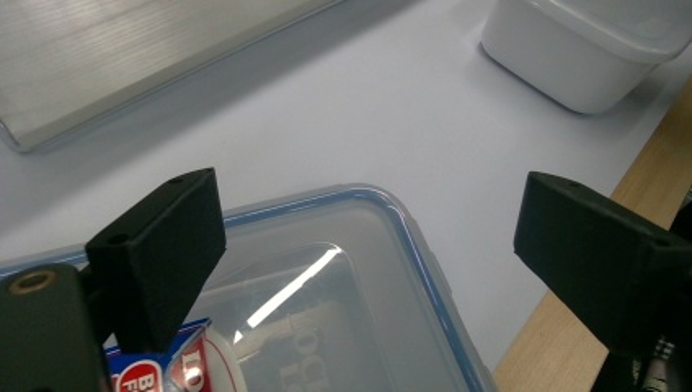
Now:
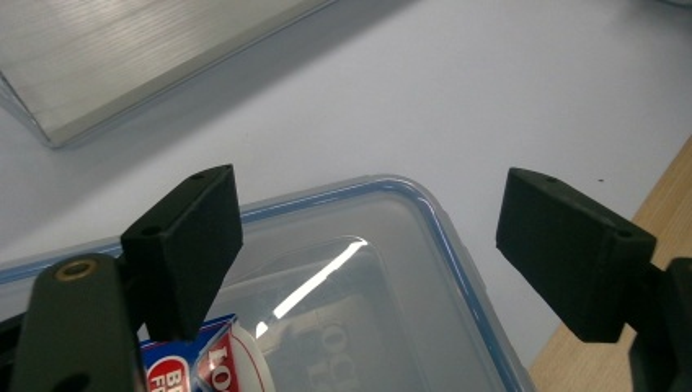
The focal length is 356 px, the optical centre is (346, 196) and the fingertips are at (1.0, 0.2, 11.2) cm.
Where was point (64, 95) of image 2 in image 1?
[35, 99]
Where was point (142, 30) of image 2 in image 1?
[119, 36]
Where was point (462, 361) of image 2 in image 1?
[429, 363]
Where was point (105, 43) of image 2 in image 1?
[79, 47]
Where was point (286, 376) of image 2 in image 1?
[258, 378]
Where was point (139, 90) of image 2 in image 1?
[114, 96]
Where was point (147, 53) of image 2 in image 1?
[124, 59]
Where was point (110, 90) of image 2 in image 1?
[84, 95]
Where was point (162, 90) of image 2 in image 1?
[138, 97]
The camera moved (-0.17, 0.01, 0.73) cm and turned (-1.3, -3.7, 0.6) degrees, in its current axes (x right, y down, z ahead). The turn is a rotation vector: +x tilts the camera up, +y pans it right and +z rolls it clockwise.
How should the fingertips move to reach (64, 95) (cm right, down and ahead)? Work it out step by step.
Same point in image 1: (35, 99)
Lens distortion: small
Corrected for the turn = (35, 99) rotated by (1.3, 3.7, -0.6) degrees = (71, 99)
Shift in x = 71 − 64 = 7 px, too small to triangulate
Estimated depth ≈ 20.8 cm
Right of the camera ≈ -16.7 cm
Down from the camera ≈ -6.0 cm
From the fingertips = (right, down, depth) − fingertips = (-16.7, -6.0, 20.8) − (1.0, 0.2, 11.2) = (-17.7, -6.2, 9.6) cm
Between the fingers? no
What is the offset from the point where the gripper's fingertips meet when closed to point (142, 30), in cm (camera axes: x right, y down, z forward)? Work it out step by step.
Same point in image 1: (119, 36)
Lens distortion: small
Corrected for the turn = (119, 36) rotated by (1.3, 3.7, -0.6) degrees = (146, 35)
Shift in y = 35 − 30 = 5 px, too small to triangulate
Estimated depth ≈ 23.9 cm
Right of the camera ≈ -13.8 cm
Down from the camera ≈ -11.3 cm
From the fingertips = (right, down, depth) − fingertips = (-13.8, -11.3, 23.9) − (1.0, 0.2, 11.2) = (-14.8, -11.5, 12.7) cm
Between the fingers? no
